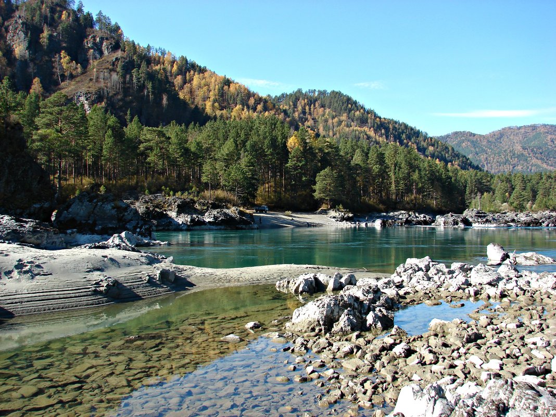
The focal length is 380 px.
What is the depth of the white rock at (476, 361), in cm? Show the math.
Opposite edges: (469, 356), (481, 365)
True size ≈ 33.2 cm
Size in pixels = √((481 − 469)² + (365 − 356)²) = 15 px
Depth = focal length × true size ÷ size in pixels = 380 × 33.2 ÷ 15 = 841.1 cm
